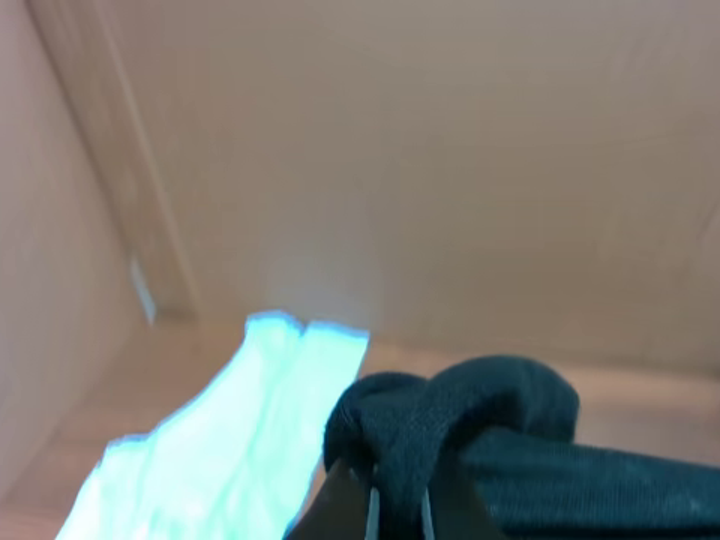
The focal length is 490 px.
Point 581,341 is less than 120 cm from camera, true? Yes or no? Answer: yes
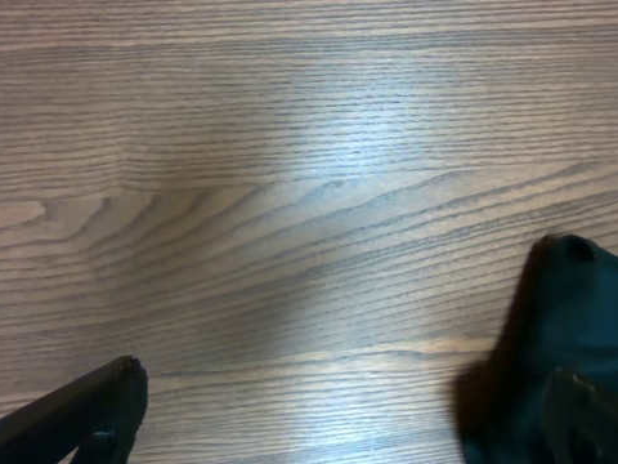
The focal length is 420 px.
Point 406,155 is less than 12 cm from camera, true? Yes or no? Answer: no
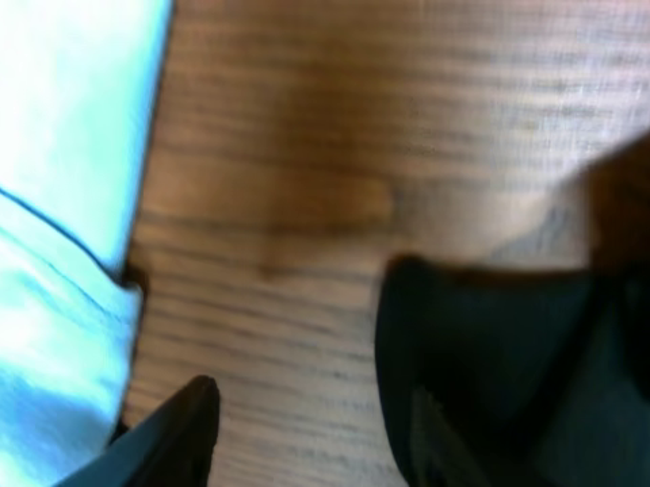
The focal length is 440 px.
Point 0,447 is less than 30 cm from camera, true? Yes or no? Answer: yes
